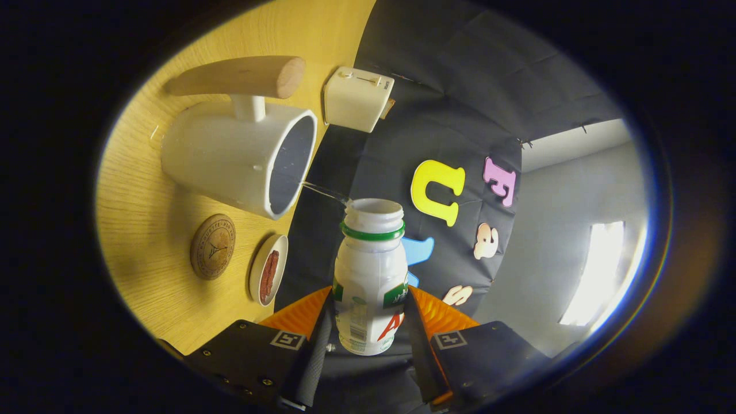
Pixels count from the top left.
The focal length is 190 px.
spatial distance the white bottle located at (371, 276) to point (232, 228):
23.9 centimeters.
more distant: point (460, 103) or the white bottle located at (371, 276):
Point (460, 103).
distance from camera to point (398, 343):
84.5 centimeters.
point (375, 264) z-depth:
10.4 centimeters.
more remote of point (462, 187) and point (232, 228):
Point (462, 187).
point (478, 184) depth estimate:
101.5 centimeters.
